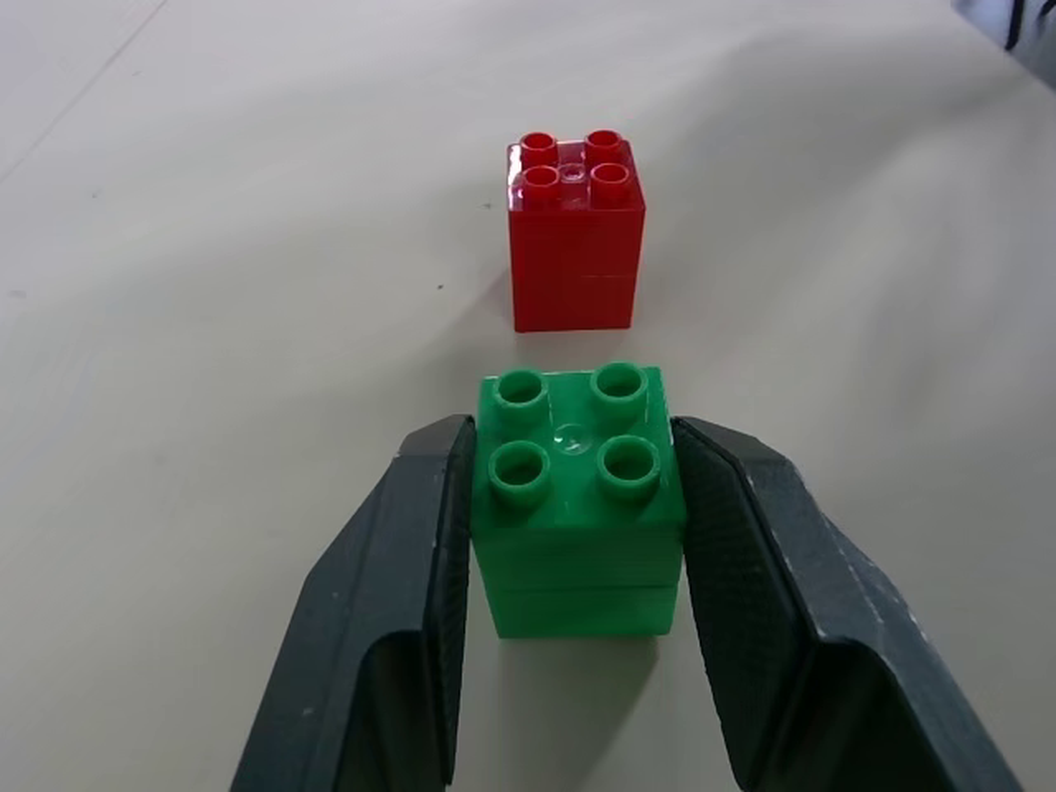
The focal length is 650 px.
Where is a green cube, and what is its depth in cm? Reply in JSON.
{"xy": [578, 490], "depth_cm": 9.4}
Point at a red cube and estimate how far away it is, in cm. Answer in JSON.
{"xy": [573, 198], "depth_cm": 14.9}
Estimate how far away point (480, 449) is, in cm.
10.1
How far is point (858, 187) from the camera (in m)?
0.200
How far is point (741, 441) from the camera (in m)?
0.088
